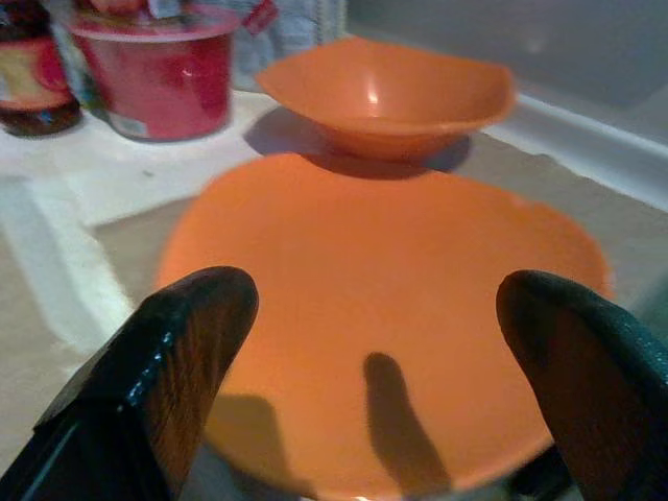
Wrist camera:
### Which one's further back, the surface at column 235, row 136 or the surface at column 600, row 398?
the surface at column 235, row 136

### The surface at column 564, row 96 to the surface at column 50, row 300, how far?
40.6 cm

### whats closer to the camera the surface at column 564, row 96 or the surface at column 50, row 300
the surface at column 50, row 300

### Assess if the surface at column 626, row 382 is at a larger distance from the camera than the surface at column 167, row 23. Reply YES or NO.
NO

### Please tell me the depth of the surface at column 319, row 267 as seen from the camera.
23.3 cm

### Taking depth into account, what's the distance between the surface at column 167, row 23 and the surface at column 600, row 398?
36.6 cm

